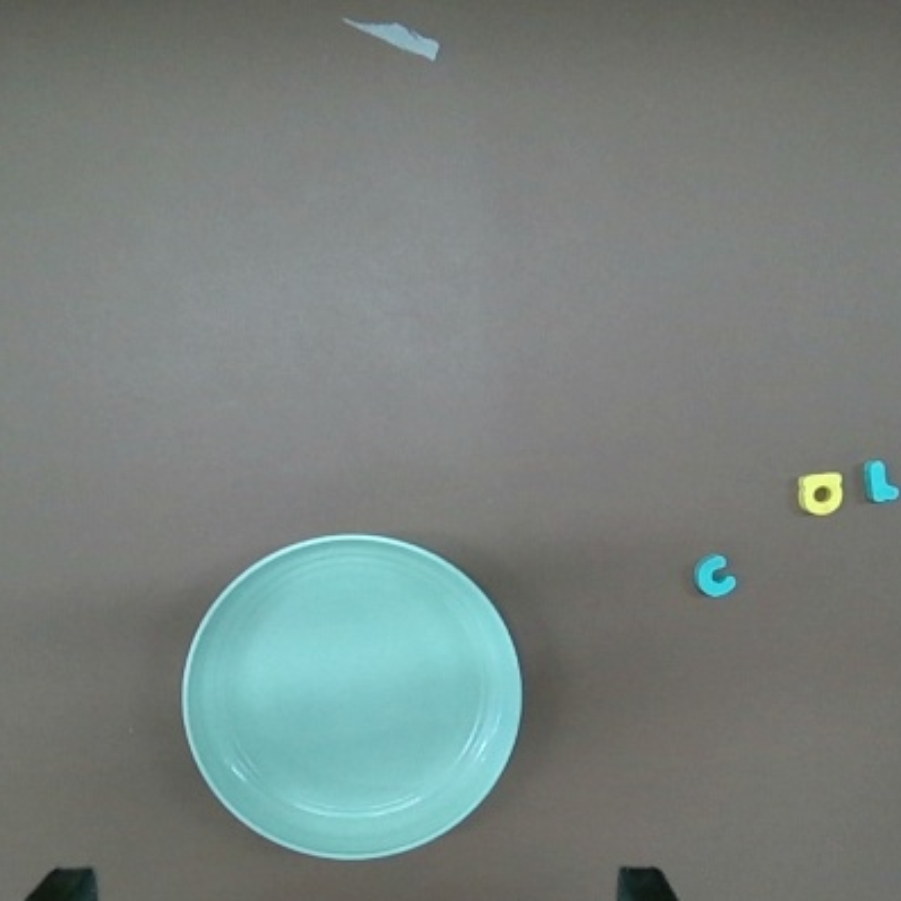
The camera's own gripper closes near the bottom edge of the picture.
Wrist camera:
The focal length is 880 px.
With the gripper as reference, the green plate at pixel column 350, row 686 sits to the left.
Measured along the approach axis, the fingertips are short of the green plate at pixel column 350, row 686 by 37 centimeters.
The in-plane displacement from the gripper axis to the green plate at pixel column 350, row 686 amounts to 3 centimeters to the left and 5 centimeters down.
